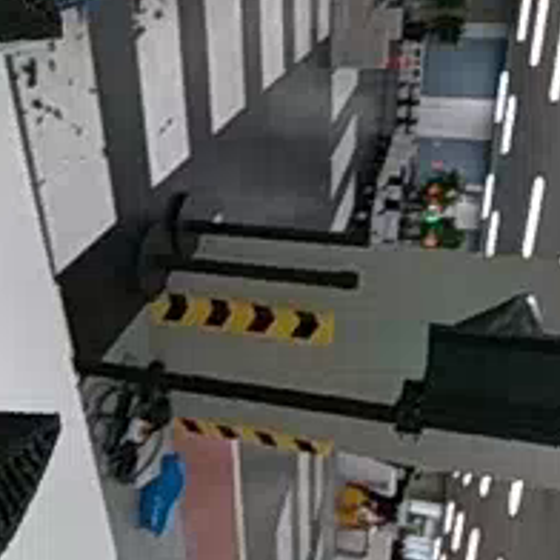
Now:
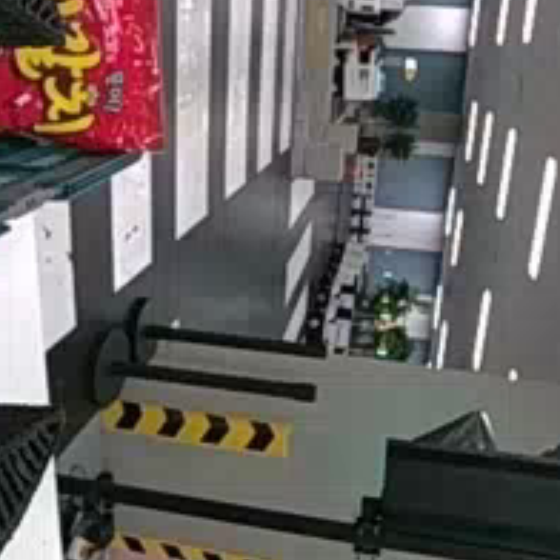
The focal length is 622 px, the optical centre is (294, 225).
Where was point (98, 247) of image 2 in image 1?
[132, 143]
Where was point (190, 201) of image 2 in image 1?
[225, 94]
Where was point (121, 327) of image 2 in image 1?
[161, 222]
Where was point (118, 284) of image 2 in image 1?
[156, 179]
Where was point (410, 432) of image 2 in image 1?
[453, 318]
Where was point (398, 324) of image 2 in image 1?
[447, 214]
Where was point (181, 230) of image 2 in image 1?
[218, 123]
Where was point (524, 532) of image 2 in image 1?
out of view
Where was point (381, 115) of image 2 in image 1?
out of view
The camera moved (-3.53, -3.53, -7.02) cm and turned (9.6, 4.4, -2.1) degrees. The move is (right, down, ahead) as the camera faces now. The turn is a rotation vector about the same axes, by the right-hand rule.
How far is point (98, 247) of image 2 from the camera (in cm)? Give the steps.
In image 1: (132, 143)
Lens distortion: small
Without the rotation = (132, 143) rotated by (-9.6, -4.4, 2.1) degrees = (83, 240)
Shift in x = 83 - 98 = -15 px
Pixels from centre = 83 - 294 = -211 px
Depth = (focal length * move right - pixels from centre * move ahead) / shift = (622 * (-3.53) - (-211) * (-7.02)) / (-15) = (-2195.66 - 1481.22) / (-15) = -3676.88 / (-15) = 245.1 cm
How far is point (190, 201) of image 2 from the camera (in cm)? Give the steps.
In image 1: (225, 94)
Lens distortion: small
Without the rotation = (225, 94) rotated by (-9.6, -4.4, 2.1) degrees = (181, 196)
Shift in x = 181 - 190 = -9 px, too small to triangulate
Depth ≈ 350.8 cm
